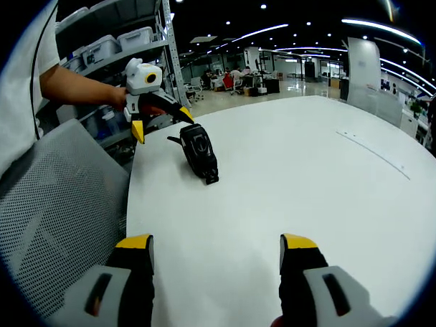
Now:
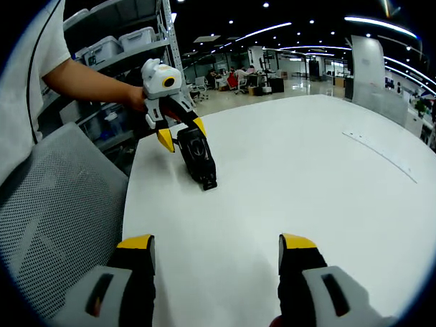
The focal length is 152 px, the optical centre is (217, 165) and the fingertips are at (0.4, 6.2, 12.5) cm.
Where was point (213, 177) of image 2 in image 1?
[215, 173]
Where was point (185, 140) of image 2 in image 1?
[188, 137]
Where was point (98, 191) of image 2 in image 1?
[100, 187]
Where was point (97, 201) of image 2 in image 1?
[99, 197]
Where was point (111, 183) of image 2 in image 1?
[113, 180]
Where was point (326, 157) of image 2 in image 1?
[322, 155]
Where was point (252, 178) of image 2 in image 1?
[251, 174]
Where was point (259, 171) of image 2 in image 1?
[259, 167]
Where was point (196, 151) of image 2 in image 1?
[200, 147]
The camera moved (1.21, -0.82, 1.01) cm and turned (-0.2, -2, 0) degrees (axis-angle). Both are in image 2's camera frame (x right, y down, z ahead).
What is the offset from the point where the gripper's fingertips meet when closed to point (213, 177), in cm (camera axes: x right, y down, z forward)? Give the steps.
Same point in image 1: (215, 173)
Lens distortion: small
Without the rotation = (215, 173) rotated by (0.2, 2, 0) degrees = (220, 172)
Disparity in x = 220 - 213 = 7 px, too small to triangulate
Depth by eye: about 24.6 cm
Right of the camera: about -0.7 cm
Down from the camera: about 2.1 cm
Offset = (right, down, depth) - fingertips = (-0.7, 2.1, 24.6) - (0.4, 6.2, 12.5) = (-1.1, -4.1, 12.1) cm
Would the fingertips close on that exact spot? no
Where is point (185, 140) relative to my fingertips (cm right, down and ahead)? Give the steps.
Same point in image 1: (188, 137)
Lens distortion: small
Without the rotation = (188, 137) rotated by (0.2, 2, 0) degrees = (193, 137)
Disparity in x = 193 - 185 = 8 px, too small to triangulate
Depth by eye: about 23.9 cm
Right of the camera: about -5.2 cm
Down from the camera: about -3.9 cm
Offset = (right, down, depth) - fingertips = (-5.2, -3.9, 23.9) - (0.4, 6.2, 12.5) = (-5.6, -10.1, 11.4) cm
Would the fingertips close on that exact spot? no
